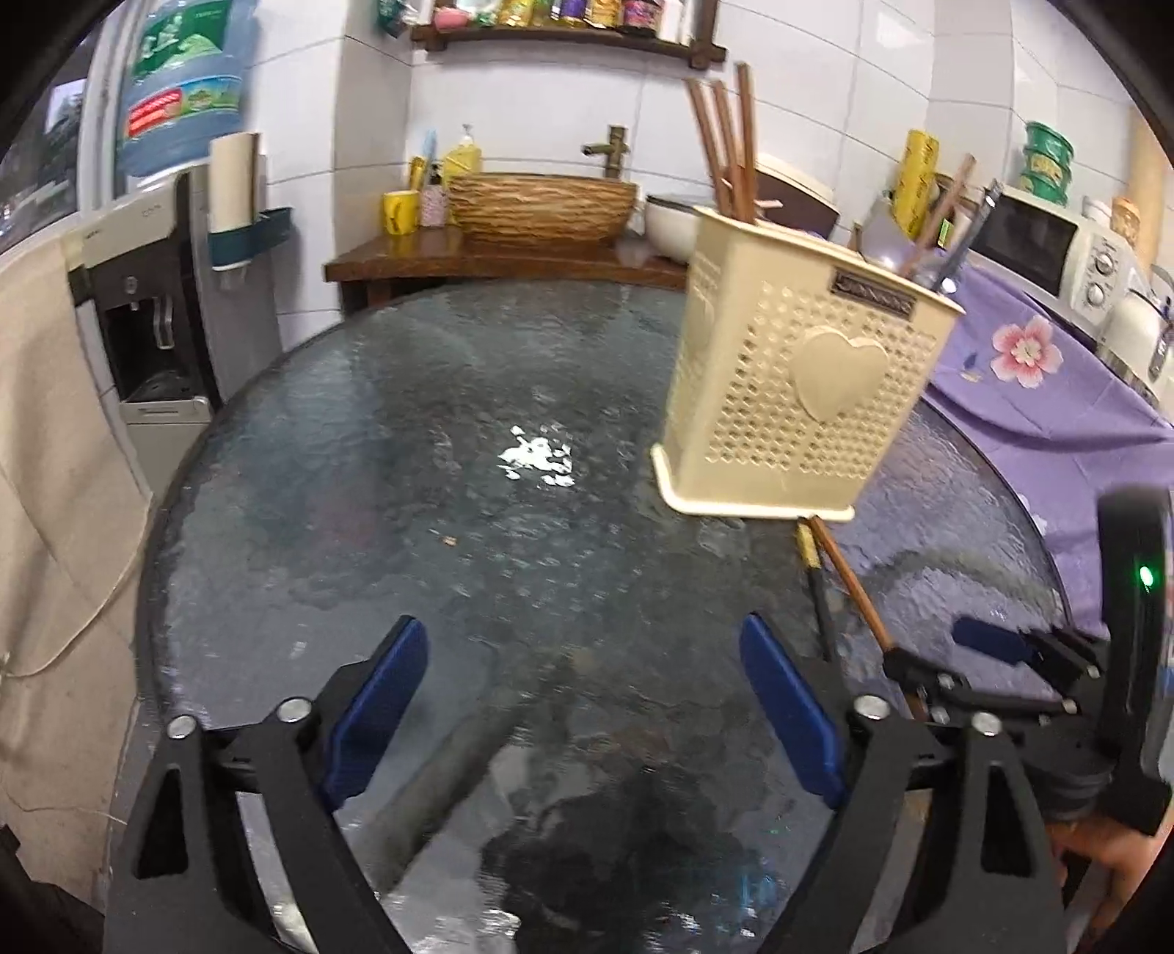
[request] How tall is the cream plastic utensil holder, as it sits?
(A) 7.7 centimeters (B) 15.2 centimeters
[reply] (B) 15.2 centimeters
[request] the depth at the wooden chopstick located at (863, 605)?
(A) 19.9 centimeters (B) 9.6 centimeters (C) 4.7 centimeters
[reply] (A) 19.9 centimeters
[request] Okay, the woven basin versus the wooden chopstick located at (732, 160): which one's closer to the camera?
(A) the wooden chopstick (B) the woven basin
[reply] (A) the wooden chopstick
